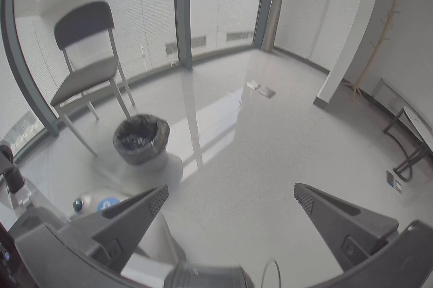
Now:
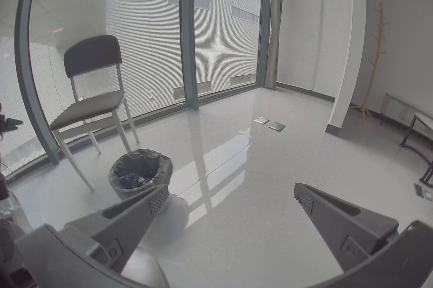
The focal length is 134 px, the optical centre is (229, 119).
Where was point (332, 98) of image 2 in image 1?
[327, 71]
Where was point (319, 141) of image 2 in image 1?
[306, 111]
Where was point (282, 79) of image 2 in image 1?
[280, 42]
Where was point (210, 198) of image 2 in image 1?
[201, 155]
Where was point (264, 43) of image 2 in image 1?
[266, 3]
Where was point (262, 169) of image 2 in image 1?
[248, 132]
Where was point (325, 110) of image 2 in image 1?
[317, 81]
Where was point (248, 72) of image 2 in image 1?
[246, 29]
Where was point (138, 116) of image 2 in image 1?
[132, 79]
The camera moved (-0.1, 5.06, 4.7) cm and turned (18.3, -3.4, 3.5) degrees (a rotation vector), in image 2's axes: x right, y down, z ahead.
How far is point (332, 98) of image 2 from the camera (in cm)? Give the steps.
In image 1: (327, 71)
Lens distortion: too large to triangulate
Depth by eye ~ 193.7 cm
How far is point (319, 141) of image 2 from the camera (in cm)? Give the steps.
In image 1: (306, 111)
Lens distortion: too large to triangulate
Depth by eye ~ 101.5 cm
